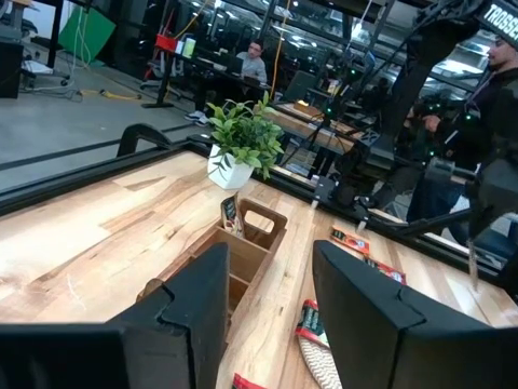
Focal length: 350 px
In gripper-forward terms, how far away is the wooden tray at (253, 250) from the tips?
25.9 centimetres.
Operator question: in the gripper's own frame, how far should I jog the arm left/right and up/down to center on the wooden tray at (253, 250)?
Right by 0.2 centimetres, down by 13.5 centimetres.
